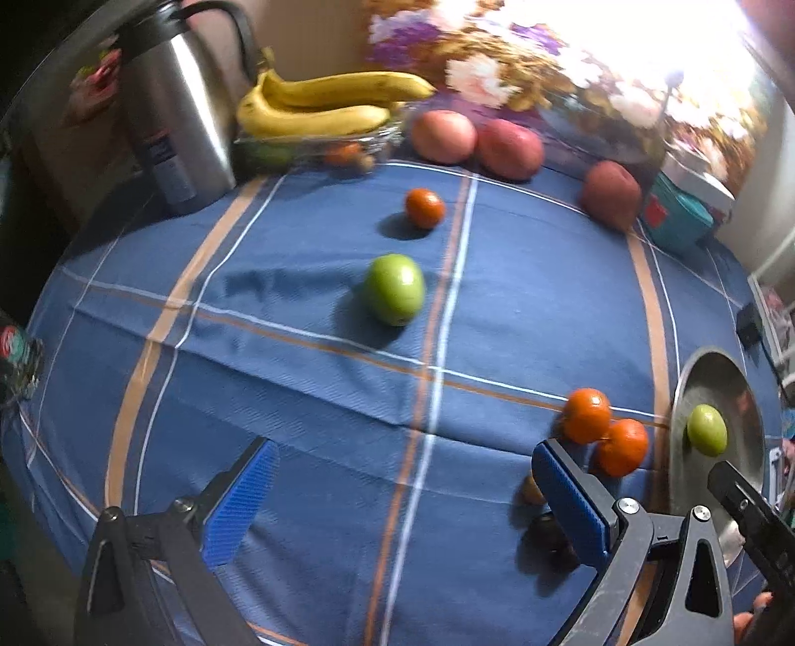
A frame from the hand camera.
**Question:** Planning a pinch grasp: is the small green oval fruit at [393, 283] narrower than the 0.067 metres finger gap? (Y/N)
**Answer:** Y

